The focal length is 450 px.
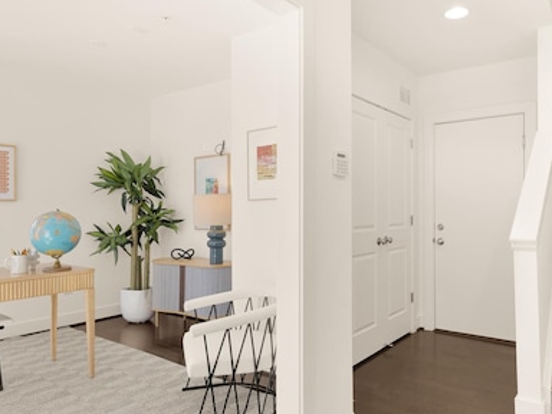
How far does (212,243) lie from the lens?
4501 mm

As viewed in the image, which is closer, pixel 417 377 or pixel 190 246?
pixel 417 377

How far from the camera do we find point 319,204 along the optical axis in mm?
2065

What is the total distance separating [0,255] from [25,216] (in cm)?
42

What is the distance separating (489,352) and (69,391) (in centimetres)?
320

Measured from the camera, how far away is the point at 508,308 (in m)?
3.85

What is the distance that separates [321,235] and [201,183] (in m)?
3.15

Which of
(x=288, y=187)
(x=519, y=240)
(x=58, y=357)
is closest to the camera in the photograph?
(x=288, y=187)

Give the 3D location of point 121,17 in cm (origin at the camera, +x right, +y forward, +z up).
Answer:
(-108, 332, 133)

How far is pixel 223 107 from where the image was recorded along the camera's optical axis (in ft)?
15.9

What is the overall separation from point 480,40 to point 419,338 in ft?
8.67

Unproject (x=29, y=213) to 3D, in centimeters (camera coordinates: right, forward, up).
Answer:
(-240, 465, -7)

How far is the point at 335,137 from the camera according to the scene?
216 centimetres

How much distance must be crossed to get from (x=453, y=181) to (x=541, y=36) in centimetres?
147

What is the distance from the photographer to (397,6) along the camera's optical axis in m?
2.95

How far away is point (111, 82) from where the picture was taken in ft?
16.4

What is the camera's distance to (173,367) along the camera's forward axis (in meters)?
3.45

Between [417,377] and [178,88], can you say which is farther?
[178,88]

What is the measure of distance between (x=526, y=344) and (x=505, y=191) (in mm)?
1873

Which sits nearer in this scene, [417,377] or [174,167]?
[417,377]

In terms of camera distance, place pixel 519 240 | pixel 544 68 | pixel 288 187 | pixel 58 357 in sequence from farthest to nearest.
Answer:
pixel 58 357, pixel 544 68, pixel 519 240, pixel 288 187

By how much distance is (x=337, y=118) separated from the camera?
2.18 meters

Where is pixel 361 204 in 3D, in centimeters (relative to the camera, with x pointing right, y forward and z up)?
(69, 353, 1)
